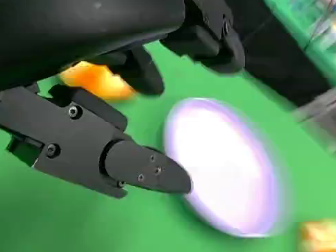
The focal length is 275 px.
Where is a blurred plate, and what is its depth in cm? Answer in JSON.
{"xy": [225, 170], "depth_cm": 36.5}
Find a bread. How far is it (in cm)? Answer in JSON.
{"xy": [93, 81], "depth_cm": 29.2}
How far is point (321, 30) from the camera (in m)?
0.954
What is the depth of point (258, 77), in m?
1.018
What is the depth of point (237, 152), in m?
0.403
